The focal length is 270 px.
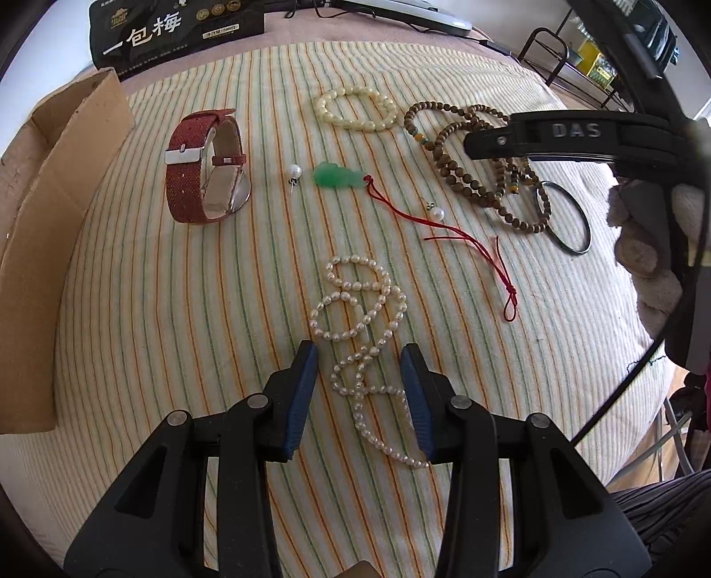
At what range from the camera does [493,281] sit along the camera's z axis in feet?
0.472

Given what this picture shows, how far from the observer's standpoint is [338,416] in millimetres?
112

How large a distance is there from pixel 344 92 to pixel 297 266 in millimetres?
151

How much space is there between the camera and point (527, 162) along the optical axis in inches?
7.40

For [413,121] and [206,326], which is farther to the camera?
[413,121]

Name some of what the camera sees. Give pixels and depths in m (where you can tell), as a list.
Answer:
- red cord [509,290]
- long white pearl necklace [362,320]
- yellow-striped cloth [156,311]: 0.112 m

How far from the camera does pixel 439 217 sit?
148 mm

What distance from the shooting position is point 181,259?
0.122 m

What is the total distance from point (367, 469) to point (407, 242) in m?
0.116

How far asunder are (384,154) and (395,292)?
0.299ft

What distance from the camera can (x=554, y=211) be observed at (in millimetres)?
178

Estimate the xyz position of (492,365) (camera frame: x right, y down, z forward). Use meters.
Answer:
(0.072, 0.044, 0.128)

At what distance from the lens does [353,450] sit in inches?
4.23

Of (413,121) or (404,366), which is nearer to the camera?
(404,366)

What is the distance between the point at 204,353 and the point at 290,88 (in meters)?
0.201

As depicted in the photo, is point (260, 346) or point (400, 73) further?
point (400, 73)

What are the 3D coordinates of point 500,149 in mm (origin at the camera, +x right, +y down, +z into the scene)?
(84, -77, 132)

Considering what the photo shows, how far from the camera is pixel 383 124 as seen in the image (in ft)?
0.551
